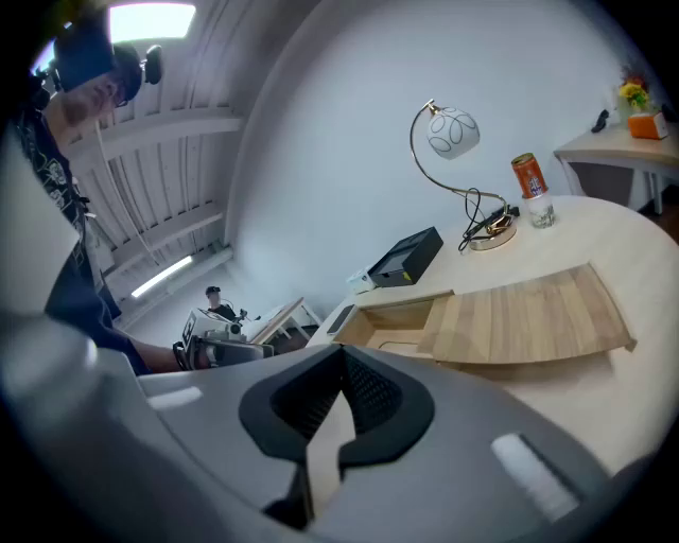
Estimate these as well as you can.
* **the point at (368,283) z-depth:** 27.3 in
* **3D dist the point at (241,379) to the point at (401,384):** 2.8 in
* **closest between the point at (324,352) and the point at (401,384):** the point at (401,384)
* **measured depth of the point at (241,379):** 2.2 in
* **the point at (421,260) camera distance:** 20.6 in
* **the point at (272,361) camera range:** 3.0 in
* **the point at (298,366) depth from viewpoint:** 2.8 in
* **the point at (324,352)–the point at (272,361) distance:** 1.2 in
